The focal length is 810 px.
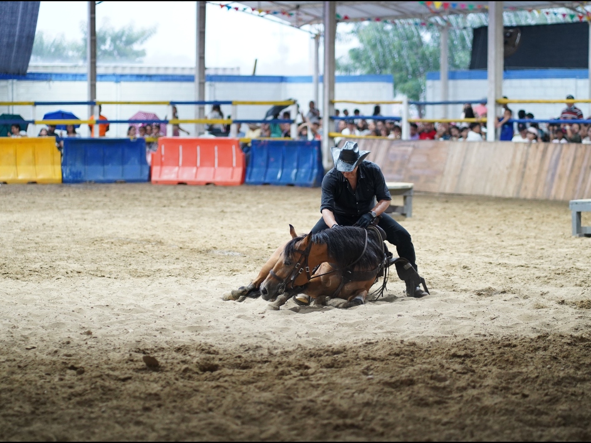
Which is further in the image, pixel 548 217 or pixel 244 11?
pixel 244 11

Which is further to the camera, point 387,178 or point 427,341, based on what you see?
point 387,178

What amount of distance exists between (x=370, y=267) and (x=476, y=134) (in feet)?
37.0

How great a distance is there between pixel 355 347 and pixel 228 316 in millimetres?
1236

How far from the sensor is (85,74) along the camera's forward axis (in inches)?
1436

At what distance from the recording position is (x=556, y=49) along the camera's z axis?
90.7 ft

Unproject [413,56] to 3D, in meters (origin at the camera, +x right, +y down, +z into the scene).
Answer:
(8.31, -11.61, 56.58)

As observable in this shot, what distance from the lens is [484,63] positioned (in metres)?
29.5

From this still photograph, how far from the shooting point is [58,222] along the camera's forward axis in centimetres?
1160

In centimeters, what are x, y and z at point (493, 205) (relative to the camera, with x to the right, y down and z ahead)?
(348, -28, 1412)

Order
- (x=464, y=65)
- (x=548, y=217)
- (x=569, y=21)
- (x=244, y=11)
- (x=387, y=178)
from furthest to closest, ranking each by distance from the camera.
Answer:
1. (x=464, y=65)
2. (x=569, y=21)
3. (x=244, y=11)
4. (x=387, y=178)
5. (x=548, y=217)

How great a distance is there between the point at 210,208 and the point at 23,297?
6.96 metres

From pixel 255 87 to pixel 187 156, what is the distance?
19172 millimetres

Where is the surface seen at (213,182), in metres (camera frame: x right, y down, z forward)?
(-1.84, -0.87, 18.18)

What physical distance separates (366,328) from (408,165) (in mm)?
11641

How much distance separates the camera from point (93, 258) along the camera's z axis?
863 centimetres

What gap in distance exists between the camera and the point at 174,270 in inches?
314

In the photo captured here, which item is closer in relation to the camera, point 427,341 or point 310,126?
point 427,341

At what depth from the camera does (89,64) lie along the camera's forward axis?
2156cm

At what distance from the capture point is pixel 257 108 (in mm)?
40127

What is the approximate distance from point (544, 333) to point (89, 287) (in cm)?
385

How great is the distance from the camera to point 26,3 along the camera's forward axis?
2195 centimetres

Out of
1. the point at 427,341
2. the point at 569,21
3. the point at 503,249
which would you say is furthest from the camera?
the point at 569,21
